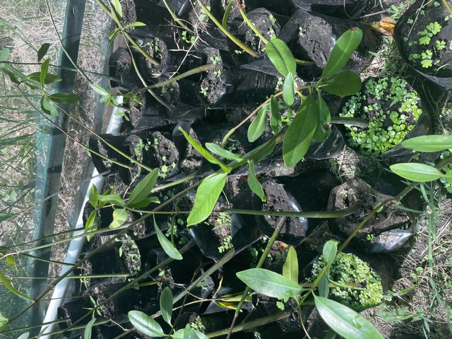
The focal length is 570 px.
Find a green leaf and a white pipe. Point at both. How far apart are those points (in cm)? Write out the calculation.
Green leaf: at (300, 133), depth ≈ 87.0 cm
White pipe: at (78, 241), depth ≈ 168.4 cm
Difference across the image ≈ 61.3 cm
Depth difference = 168.4 − 87.0 = 81.4 cm
Straight-line distance = √(difference across the image² + depth difference²) = √(61.3² + 81.4²) = 101.9 cm
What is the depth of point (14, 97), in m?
1.584
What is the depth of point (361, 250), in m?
1.127
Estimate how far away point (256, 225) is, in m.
1.222
